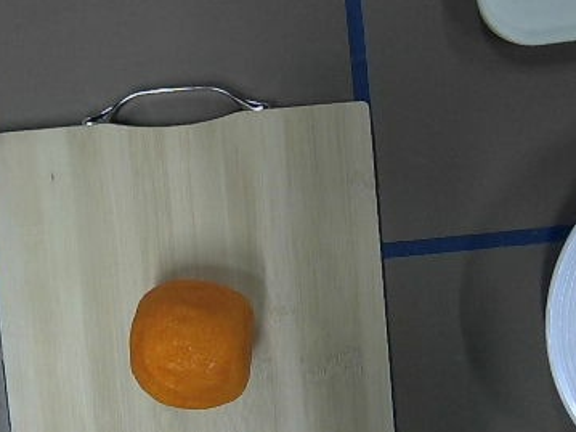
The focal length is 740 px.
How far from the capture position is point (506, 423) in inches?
19.07

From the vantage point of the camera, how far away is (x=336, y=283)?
18.30 inches

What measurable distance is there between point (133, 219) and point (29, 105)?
9.8 centimetres

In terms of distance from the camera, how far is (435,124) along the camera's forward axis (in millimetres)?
472

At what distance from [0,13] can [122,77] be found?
86 millimetres

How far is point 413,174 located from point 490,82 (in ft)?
0.24

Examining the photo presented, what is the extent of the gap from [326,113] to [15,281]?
0.22m

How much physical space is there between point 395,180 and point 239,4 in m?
0.15

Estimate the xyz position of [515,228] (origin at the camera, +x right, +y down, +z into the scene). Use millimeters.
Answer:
(143, 8, 478)

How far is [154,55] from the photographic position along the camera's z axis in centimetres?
46.3

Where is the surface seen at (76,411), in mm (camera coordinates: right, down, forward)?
(-134, 124, 461)

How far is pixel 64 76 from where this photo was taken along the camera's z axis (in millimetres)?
461

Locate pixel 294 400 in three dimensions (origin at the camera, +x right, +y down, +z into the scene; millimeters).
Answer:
(4, 116, 467)

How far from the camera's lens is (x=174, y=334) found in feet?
1.28

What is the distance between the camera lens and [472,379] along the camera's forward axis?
1.581 ft

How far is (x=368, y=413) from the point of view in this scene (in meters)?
0.47

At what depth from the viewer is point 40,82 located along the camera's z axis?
0.46 m

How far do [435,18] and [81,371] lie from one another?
12.28 inches
